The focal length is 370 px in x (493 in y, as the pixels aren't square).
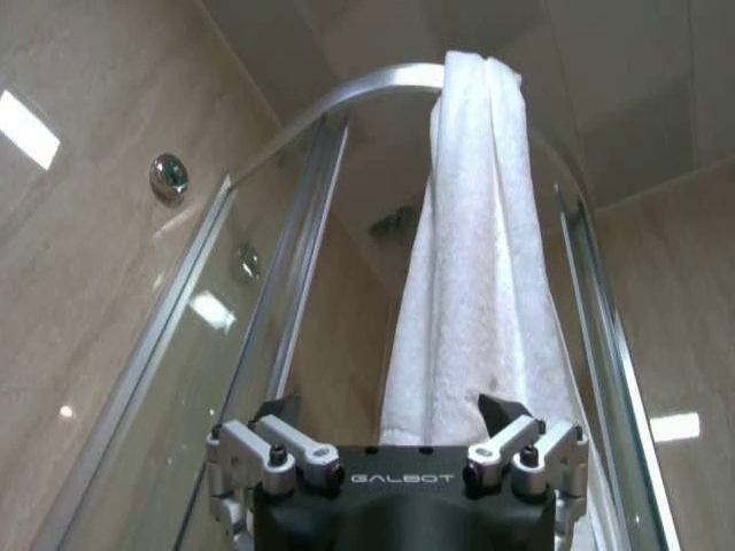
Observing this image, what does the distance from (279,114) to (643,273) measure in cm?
127.6

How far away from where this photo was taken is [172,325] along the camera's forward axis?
0.860 metres

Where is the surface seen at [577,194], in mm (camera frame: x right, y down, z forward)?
(497, -155, 906)

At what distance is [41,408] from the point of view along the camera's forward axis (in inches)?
26.65

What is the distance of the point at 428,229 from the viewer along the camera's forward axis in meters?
0.604

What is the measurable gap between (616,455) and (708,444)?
51.2 centimetres

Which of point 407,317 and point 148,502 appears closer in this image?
point 407,317

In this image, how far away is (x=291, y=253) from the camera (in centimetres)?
67.5

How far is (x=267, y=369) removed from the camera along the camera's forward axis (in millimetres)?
553

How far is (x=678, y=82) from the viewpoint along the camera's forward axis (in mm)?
1076

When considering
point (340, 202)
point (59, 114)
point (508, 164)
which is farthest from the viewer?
point (340, 202)

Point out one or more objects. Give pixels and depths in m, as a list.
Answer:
- fluffy white towel (477,277): 0.415 m

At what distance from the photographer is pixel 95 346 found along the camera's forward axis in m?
0.765

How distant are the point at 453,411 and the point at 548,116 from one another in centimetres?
109.1

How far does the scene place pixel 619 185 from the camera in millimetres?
1270

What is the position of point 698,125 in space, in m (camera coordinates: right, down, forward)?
(0.990, -0.350, 1.135)

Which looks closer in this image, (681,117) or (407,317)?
(407,317)

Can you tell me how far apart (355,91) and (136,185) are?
561 mm
